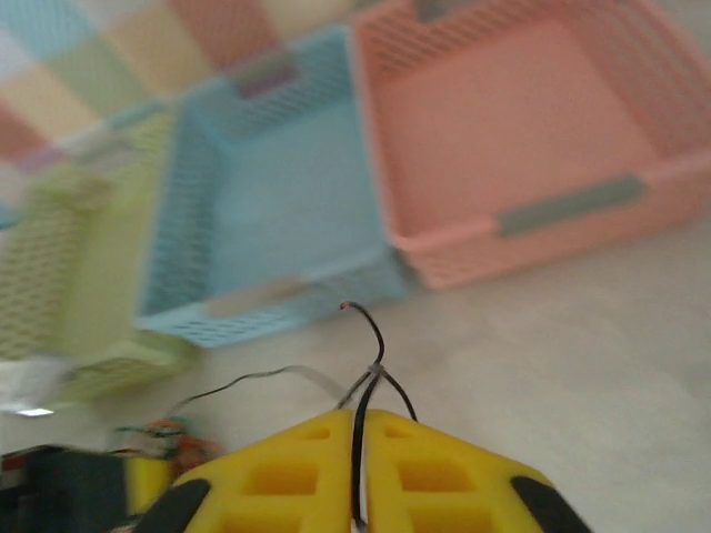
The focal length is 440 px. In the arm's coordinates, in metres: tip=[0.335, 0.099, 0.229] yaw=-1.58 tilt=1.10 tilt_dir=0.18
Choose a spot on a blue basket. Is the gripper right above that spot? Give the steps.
Blue basket: pixel (256, 300)
Spot straight below the gripper: (484, 518)
Offset right in the image: about -0.119 m
Offset up in the image: about 0.129 m
Image right, in the arm's axes = (cos(yaw), sin(yaw)) = (cos(-1.58), sin(-1.58)) = (-0.009, -1.000)
Image up, in the arm's axes = (-sin(yaw), cos(yaw)) = (1.000, -0.009)
Move = offset right * image right + offset up * image up = -0.119 * (-0.009, -1.000) + 0.129 * (1.000, -0.009) = (0.130, 0.118) m
New position = tip + move = (0.335, 0.099) + (0.130, 0.118) = (0.465, 0.217) m
Length of the move = sqrt(0.130^2 + 0.118^2) = 0.176 m
Lined up (within 0.02 m)? 0.176 >= 0.02, so no
